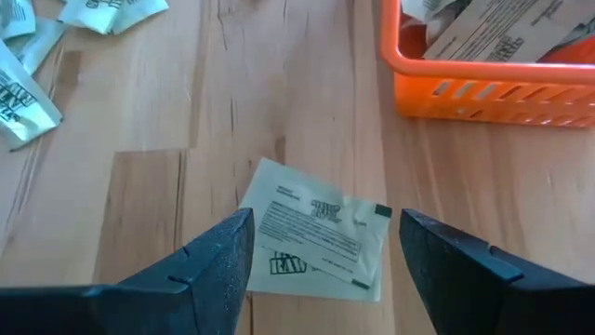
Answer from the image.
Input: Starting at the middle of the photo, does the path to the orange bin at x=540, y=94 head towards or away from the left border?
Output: Away from.
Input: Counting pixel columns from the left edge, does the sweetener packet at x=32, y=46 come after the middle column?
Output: No.
